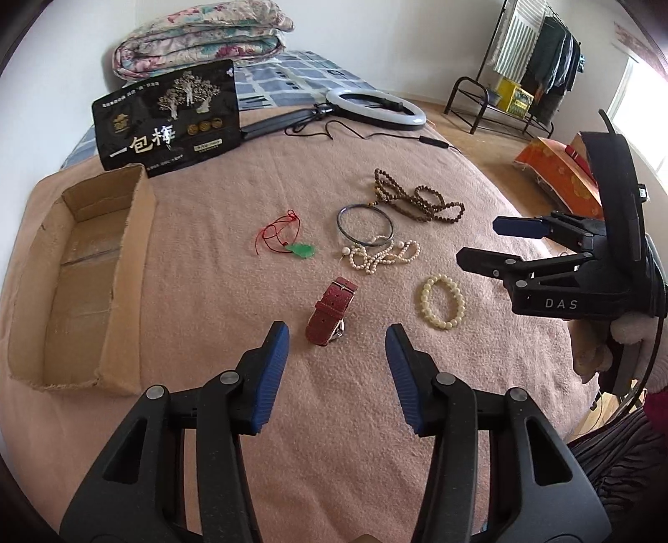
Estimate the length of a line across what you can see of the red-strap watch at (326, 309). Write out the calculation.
Physical span ≈ 2.2 cm
Opposite edges: (315, 305), (344, 317)
Span in the image = √((344 − 315)² + (317 − 305)²) = 31 px
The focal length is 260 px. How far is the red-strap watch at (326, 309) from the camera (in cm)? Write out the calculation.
Distance from the camera = focal length × physical span ÷ span in the image = 260 × 2.2 ÷ 31 = 18.5 cm
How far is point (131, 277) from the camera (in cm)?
18.1
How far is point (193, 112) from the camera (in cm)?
29.6
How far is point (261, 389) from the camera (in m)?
0.072
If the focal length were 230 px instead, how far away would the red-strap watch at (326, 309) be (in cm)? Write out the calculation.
Distance from the camera = focal length × physical span ÷ span in the image = 230 × 2.2 ÷ 31 = 16.3 cm
